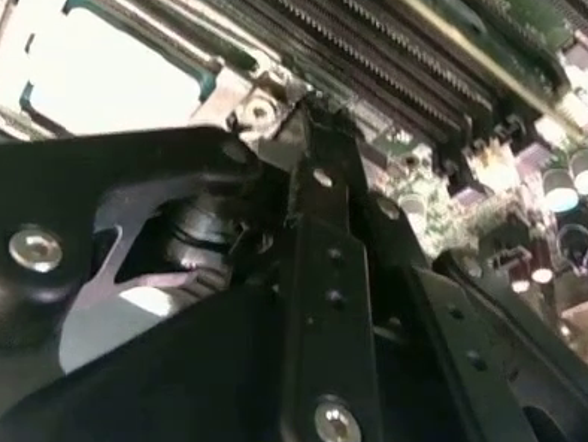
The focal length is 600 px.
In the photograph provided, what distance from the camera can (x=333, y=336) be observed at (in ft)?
0.250

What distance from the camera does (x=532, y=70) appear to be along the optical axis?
0.129 m

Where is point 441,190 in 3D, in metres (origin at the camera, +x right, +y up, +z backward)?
(0.043, 0.009, -0.177)

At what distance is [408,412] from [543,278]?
116mm

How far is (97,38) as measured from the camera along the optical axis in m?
0.145

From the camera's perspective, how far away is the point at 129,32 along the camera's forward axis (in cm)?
14.4

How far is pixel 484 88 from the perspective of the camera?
0.468 feet

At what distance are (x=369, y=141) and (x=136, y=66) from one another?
0.067 metres

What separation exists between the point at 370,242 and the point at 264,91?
0.200 feet

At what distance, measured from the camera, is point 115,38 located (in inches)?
5.67

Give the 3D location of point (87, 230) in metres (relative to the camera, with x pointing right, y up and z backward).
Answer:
(-0.027, -0.001, -0.077)

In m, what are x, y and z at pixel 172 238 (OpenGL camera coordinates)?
(-0.022, -0.003, -0.109)

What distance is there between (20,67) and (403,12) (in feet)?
0.341

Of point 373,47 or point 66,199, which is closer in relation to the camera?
point 66,199

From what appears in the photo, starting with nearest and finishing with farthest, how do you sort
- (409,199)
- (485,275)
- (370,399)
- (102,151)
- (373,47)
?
(370,399) → (102,151) → (485,275) → (373,47) → (409,199)

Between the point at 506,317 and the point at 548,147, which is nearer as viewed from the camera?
the point at 506,317

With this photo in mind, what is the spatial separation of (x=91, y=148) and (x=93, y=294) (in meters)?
0.023

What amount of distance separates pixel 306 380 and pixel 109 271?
1.66 inches

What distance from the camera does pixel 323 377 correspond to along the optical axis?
0.229ft

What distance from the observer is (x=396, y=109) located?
153mm

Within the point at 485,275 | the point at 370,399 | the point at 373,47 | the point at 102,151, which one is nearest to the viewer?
the point at 370,399

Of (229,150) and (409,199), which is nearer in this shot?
(229,150)

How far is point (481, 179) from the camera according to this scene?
14.6cm
